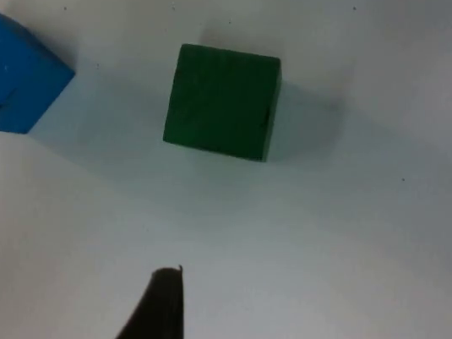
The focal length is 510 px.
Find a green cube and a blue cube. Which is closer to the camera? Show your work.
Green cube: pixel (226, 90), depth ≈ 24.4 cm
Blue cube: pixel (0, 76), depth ≈ 27.0 cm
Comparison: 24.4 < 27.0
Closer to the camera: green cube
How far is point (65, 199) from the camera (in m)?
0.31
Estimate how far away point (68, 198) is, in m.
0.31
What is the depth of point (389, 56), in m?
0.28
